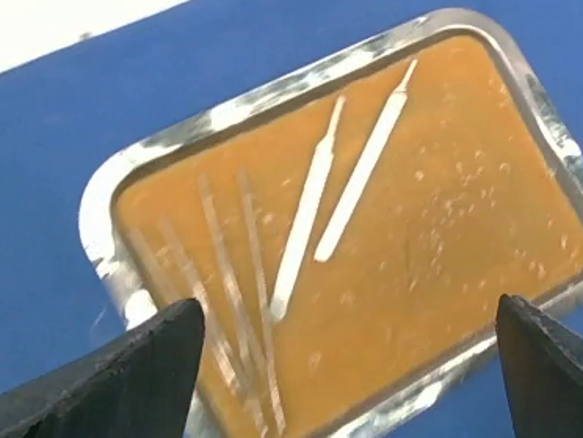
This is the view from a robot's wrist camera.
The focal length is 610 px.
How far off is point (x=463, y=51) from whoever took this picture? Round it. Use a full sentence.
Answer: Along the camera's viewing axis, point (x=463, y=51) is 35 centimeters out.
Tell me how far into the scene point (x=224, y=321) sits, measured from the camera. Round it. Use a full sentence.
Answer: In this image, the depth of point (x=224, y=321) is roughly 33 centimeters.
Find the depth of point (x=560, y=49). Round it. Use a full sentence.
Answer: The distance from the camera to point (x=560, y=49) is 36 centimeters.
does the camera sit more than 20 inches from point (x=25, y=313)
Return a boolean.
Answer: false
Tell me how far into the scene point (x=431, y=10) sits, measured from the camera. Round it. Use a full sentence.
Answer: Point (x=431, y=10) appears at a camera distance of 36 centimeters.
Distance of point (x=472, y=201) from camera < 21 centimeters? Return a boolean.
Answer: false
